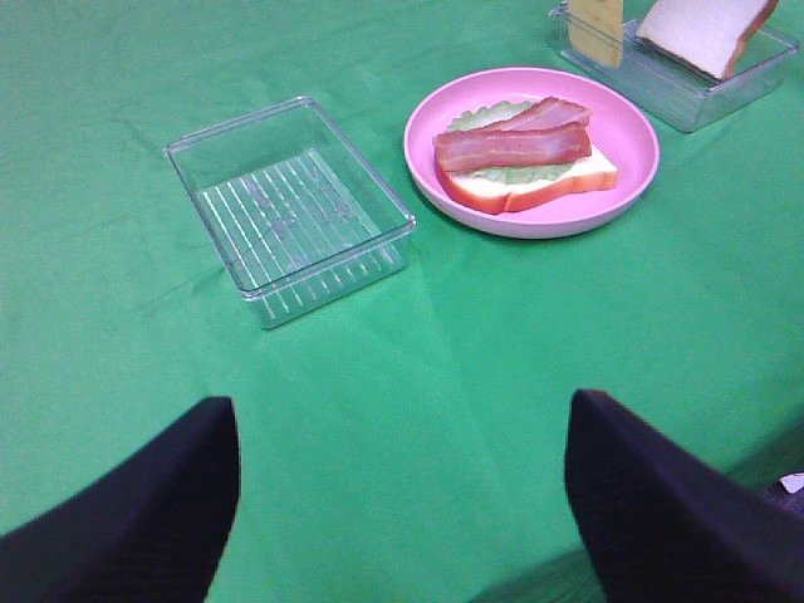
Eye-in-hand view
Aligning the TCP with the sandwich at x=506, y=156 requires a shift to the right.
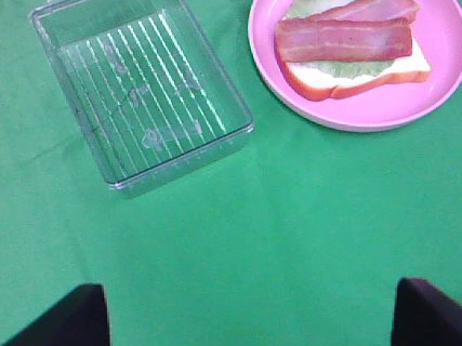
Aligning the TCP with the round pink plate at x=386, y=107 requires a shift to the right.
